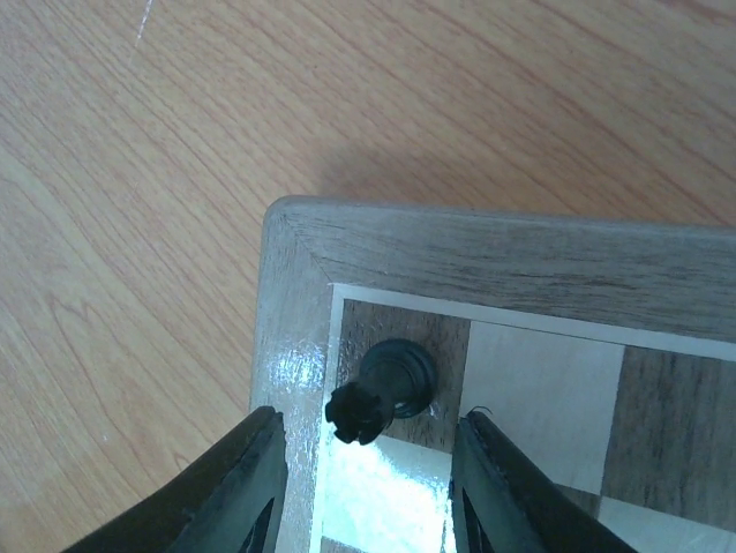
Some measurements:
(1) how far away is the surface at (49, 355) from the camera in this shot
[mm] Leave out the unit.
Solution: 185
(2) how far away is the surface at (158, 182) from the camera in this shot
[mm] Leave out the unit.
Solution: 158
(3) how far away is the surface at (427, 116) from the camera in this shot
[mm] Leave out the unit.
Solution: 121
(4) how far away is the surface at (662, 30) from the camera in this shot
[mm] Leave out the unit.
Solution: 100
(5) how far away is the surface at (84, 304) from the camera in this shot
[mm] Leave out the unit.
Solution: 175
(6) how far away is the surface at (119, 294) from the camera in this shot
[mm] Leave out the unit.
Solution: 168
